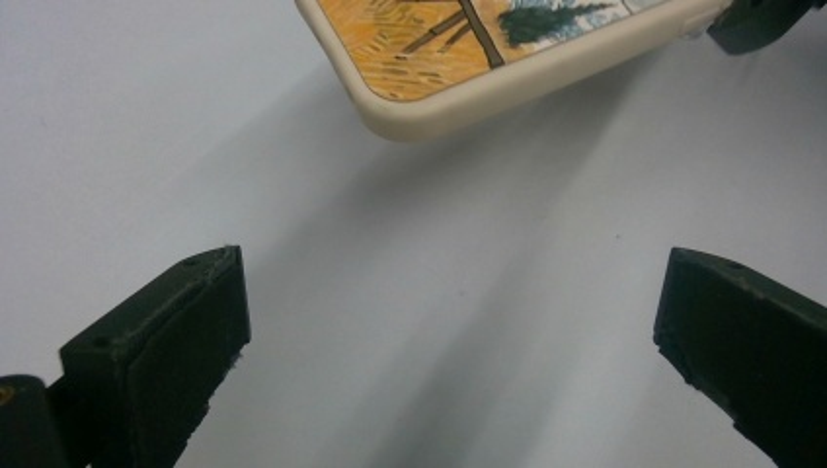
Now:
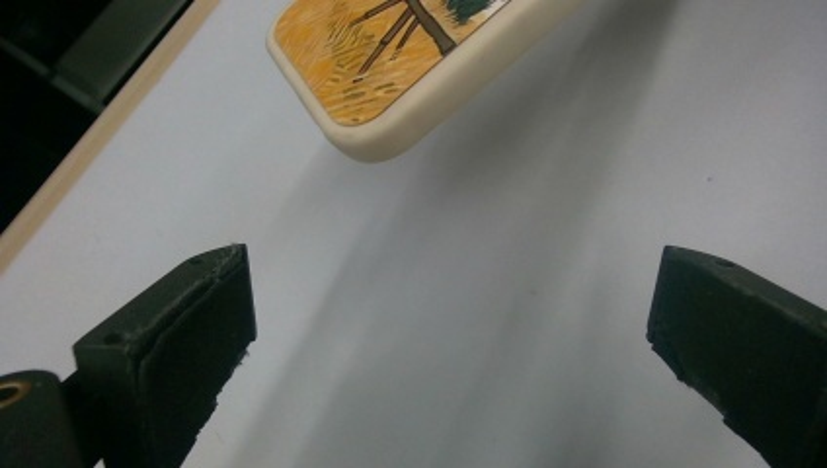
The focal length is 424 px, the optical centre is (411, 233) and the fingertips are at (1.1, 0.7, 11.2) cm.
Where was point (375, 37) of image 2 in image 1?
[424, 24]
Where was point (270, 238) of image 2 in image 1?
[209, 181]
